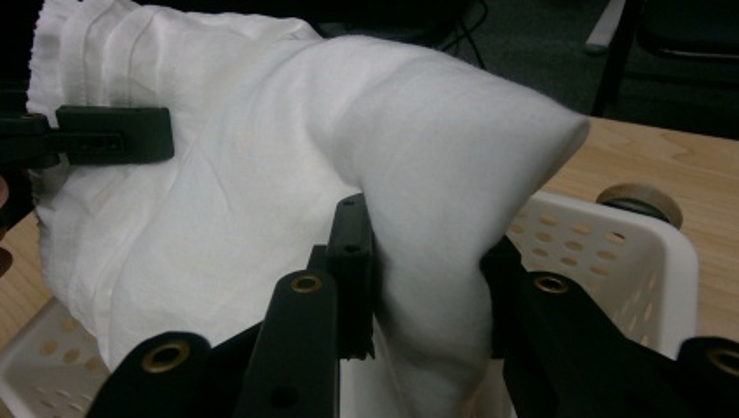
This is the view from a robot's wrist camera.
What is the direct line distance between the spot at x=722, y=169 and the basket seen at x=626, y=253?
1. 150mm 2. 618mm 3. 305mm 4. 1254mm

1.

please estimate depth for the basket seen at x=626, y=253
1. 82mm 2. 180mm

2.

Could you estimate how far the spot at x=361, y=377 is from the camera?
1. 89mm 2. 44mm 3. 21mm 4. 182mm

1.

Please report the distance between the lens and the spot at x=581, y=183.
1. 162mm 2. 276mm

2.

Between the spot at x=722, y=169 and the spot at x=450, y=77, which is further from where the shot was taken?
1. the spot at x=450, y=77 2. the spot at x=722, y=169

2.

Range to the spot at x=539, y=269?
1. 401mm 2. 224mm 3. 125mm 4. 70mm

2.

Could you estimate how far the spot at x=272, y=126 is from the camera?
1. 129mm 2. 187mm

1.

